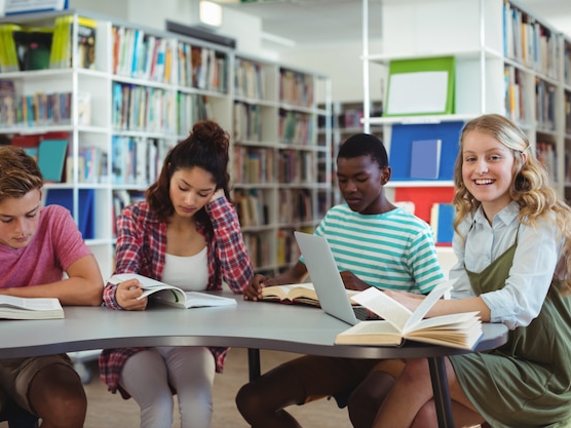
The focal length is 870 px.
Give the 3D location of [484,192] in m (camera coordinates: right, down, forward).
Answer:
(0.51, -0.06, 2.23)

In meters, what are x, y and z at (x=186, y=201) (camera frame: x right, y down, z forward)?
(-0.29, -0.04, 2.60)

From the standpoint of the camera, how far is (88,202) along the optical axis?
4.82 metres

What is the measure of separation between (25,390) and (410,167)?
2.65 m

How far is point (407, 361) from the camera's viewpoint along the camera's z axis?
202 centimetres

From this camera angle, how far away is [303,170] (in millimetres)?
7602

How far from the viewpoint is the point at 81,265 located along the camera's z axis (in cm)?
248

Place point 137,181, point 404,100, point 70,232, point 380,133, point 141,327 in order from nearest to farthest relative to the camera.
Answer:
1. point 141,327
2. point 70,232
3. point 404,100
4. point 137,181
5. point 380,133

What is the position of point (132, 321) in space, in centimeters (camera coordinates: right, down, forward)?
(-38, 27, 215)

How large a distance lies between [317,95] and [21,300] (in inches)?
405

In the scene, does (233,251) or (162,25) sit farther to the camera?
(162,25)

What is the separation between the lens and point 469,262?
227cm

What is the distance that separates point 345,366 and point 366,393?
0.19m

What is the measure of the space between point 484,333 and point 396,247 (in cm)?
72

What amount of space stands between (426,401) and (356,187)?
2.92ft

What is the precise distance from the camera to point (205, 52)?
5932 millimetres

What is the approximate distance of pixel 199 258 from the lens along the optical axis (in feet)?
8.78

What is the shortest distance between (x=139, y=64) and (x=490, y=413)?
3.73 meters

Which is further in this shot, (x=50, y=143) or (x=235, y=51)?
(x=235, y=51)

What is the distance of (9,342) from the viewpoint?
1.86m

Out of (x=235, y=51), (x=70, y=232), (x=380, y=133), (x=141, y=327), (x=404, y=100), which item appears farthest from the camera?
(x=380, y=133)

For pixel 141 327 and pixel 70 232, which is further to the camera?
pixel 70 232

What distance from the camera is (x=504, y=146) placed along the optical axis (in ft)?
7.30
